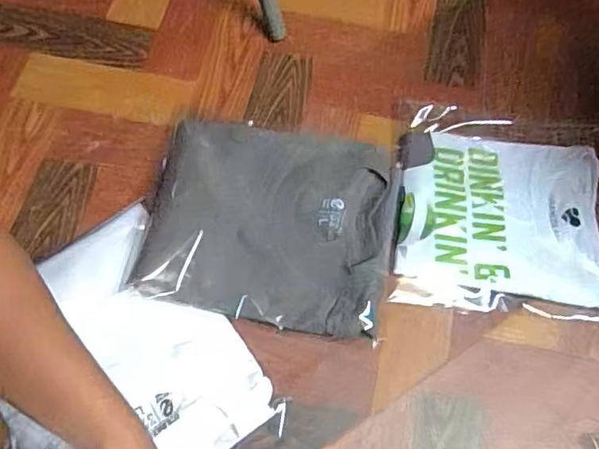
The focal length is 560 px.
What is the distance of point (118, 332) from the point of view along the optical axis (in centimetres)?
51.6

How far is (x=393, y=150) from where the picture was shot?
655 millimetres

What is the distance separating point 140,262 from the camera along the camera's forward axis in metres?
0.544

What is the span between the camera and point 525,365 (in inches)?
23.19

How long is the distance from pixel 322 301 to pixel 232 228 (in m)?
0.120

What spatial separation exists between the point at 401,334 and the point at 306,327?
0.103 metres

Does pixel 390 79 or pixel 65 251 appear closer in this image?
pixel 65 251

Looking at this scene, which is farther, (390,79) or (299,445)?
(390,79)

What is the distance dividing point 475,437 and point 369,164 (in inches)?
12.06

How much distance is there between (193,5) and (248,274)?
384mm

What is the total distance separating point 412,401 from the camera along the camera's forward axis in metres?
0.564

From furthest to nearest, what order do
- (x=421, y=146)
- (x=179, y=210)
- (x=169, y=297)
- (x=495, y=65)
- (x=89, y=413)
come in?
(x=495, y=65) > (x=421, y=146) > (x=179, y=210) > (x=169, y=297) > (x=89, y=413)

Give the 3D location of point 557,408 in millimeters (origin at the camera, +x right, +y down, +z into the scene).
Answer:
(260, 187, 578)

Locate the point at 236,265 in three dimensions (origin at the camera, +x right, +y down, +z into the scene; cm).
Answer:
(-6.4, 4.2, 56.6)

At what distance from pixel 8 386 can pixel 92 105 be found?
15.32 inches

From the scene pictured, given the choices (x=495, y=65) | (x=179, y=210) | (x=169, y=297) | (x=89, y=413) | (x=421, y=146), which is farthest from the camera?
(x=495, y=65)

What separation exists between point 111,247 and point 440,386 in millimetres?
362

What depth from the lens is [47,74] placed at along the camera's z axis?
0.673 meters

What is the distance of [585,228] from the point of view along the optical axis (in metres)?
0.634

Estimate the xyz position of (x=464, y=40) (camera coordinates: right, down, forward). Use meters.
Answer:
(0.216, -0.241, 0.749)

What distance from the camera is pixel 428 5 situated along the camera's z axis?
76.5 centimetres

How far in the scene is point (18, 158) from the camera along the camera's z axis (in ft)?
2.034
